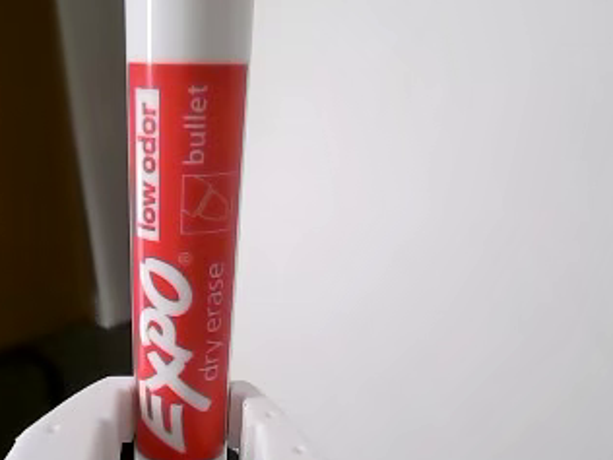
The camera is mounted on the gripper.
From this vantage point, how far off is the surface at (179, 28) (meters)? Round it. 0.11 m
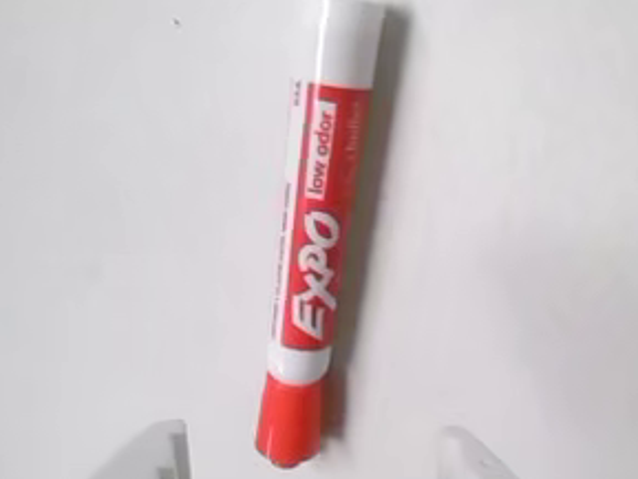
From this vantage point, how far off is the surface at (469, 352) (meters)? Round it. 0.20 m
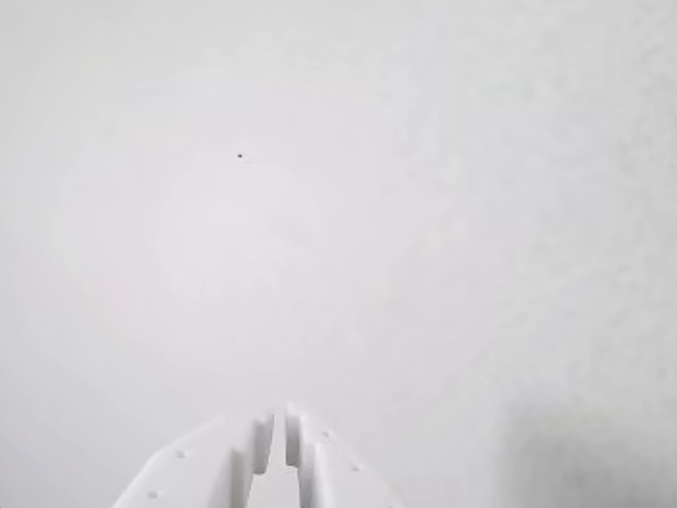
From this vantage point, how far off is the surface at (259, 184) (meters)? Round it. 0.19 m
